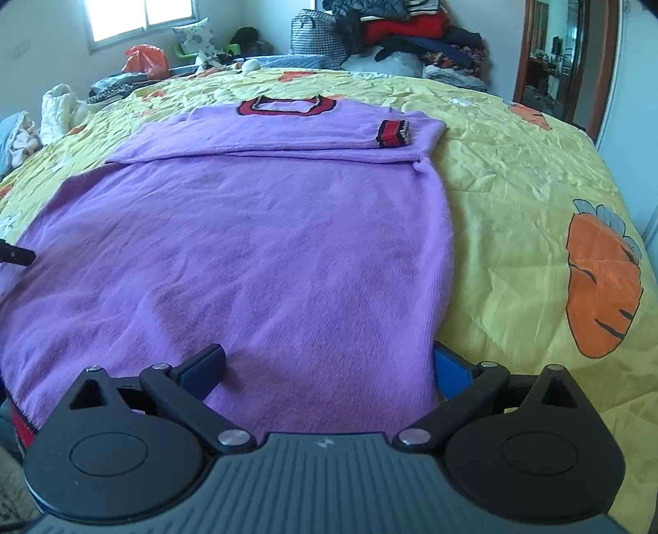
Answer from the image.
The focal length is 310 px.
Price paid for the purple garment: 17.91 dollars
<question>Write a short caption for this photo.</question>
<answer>A purple sweater laid out on a yellow bedspread in front of a robot gripper.</answer>
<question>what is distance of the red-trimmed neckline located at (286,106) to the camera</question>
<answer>Roughly 455 mm from the viewpoint.</answer>
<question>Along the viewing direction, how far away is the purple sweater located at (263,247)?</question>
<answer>About 204 mm from the camera.</answer>
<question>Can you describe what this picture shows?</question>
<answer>A purple sweater with red and black trim is spread out on a bed with a yellow carrot-patterned cover, with a black gripper in the foreground and piles of clothes and bags behind.</answer>
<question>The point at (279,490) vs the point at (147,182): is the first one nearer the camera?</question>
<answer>yep</answer>
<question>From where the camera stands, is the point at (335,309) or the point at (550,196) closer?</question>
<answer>I'd say the point at (335,309).</answer>
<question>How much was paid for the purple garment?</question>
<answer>17.91 dollars</answer>
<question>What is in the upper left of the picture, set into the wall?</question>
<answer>A bright window</answer>
